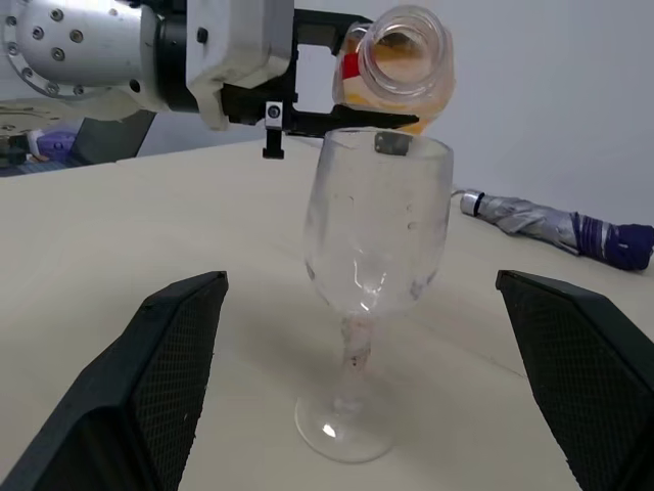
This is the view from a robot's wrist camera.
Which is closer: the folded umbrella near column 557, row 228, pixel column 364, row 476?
pixel column 364, row 476
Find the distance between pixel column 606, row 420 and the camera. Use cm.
approximately 6.5 centimetres
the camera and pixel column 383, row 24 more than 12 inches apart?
no
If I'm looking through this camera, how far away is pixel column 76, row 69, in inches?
approximately 7.4 inches
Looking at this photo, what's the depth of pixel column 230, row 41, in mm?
approximately 139 millimetres
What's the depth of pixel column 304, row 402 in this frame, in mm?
approximately 262 millimetres
